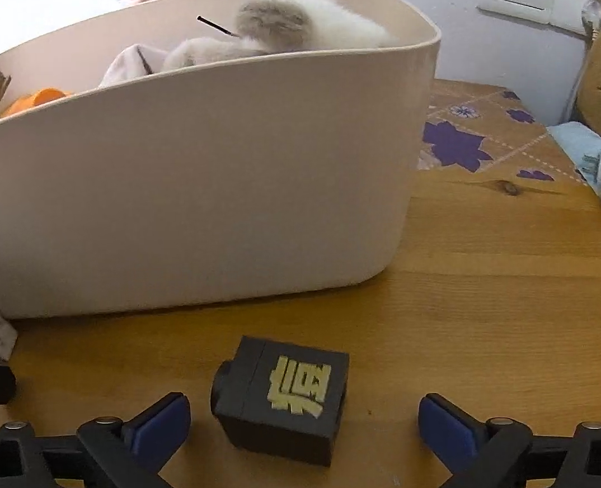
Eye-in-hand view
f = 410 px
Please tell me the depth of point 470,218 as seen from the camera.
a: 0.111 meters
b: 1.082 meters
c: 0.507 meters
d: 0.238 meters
d
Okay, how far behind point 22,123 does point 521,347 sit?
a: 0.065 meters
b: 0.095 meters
a
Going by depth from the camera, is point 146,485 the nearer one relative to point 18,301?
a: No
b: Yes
b
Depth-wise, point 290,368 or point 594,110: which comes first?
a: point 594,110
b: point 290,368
b
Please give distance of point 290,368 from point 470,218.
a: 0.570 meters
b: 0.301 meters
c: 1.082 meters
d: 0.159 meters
d
